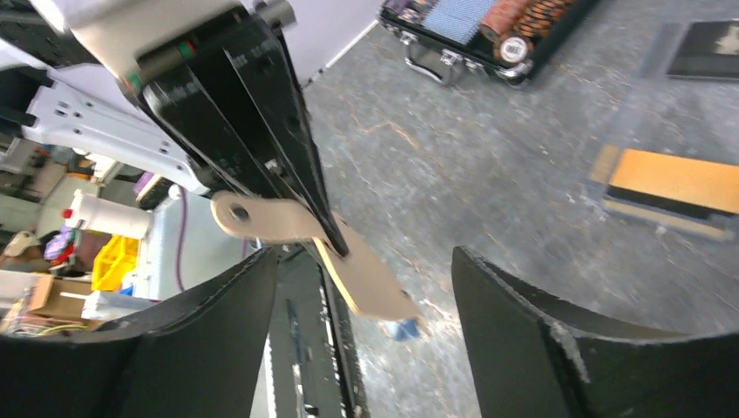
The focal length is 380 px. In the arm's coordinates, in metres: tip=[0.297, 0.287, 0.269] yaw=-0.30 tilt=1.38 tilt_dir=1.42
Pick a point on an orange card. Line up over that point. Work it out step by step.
Orange card: pixel (675, 181)
Spot straight below the gripper: (536, 329)
Error right in the image ≈ 0.130 m
Error up in the image ≈ 0.101 m
Image right, in the arm's axes = (cos(yaw), sin(yaw)) = (cos(-0.30), sin(-0.30)) = (0.955, -0.296)
Image up, in the arm's axes = (-sin(yaw), cos(yaw)) = (0.296, 0.955)
Move = error right × image right + error up × image up = 0.130 × (0.955, -0.296) + 0.101 × (0.296, 0.955) = (0.154, 0.058) m
Goal = tip + move = (0.297, 0.287) + (0.154, 0.058) = (0.451, 0.345) m
Length of the move = √(0.154² + 0.058²) = 0.165 m
Lined up already (within 0.02 m)? 0.165 ≥ 0.02, so no
